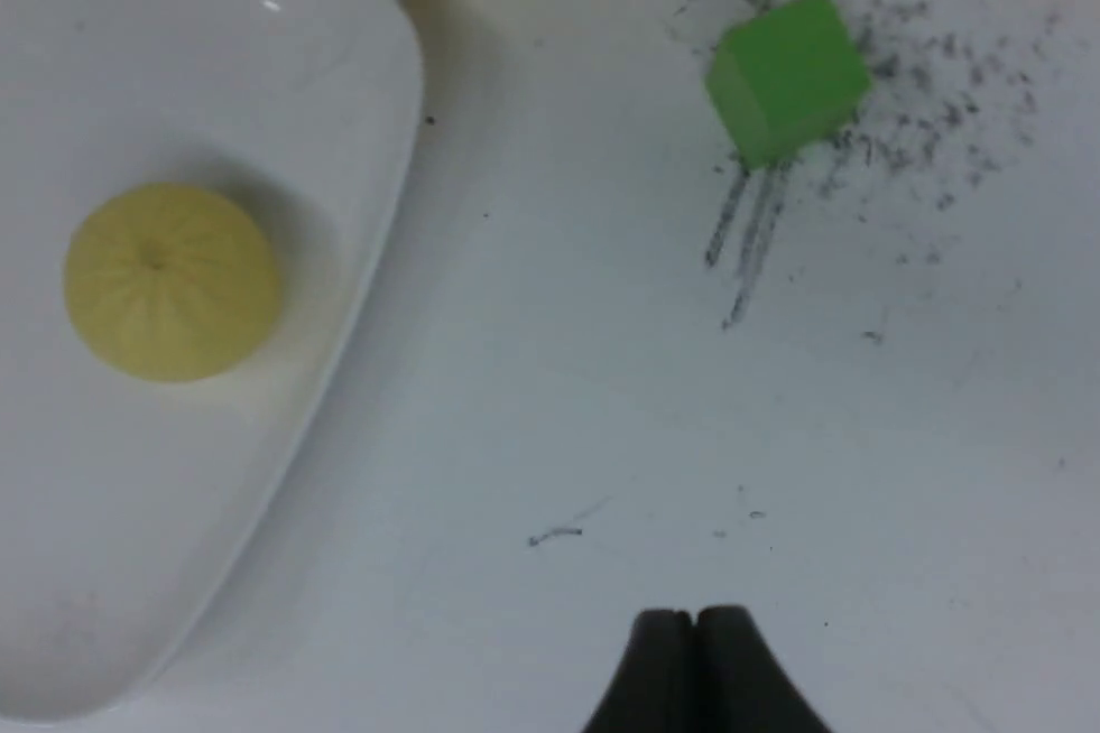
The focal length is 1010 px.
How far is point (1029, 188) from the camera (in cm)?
33.7
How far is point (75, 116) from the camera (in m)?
0.31
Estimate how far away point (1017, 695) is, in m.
0.31
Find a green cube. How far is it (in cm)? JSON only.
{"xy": [788, 80], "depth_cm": 30.0}
